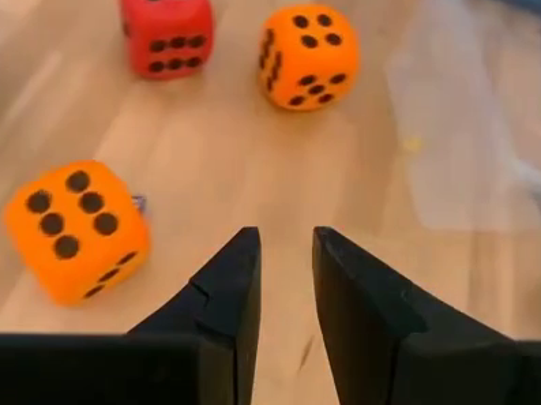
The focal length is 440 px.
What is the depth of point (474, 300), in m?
0.430
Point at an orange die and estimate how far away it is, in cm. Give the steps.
Location: (76, 227)
Opposite edges: (47, 173), (108, 287)
Size in pixels = sqrt((108 - 47)^2 + (287 - 173)^2) = 129 px
True size: about 10.1 cm
Depth = focal length * true size / size in pixels = 440 * 10.1 / 129 = 34.4 cm
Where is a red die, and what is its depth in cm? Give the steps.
Location: (168, 19)
Opposite edges: (124, 30), (212, 12)
Size in pixels = sqrt((212 - 124)^2 + (30 - 12)^2) = 90 px
True size: about 9.1 cm
Depth = focal length * true size / size in pixels = 440 * 9.1 / 90 = 44.5 cm
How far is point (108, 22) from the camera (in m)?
0.523
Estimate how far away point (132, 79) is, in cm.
48.8
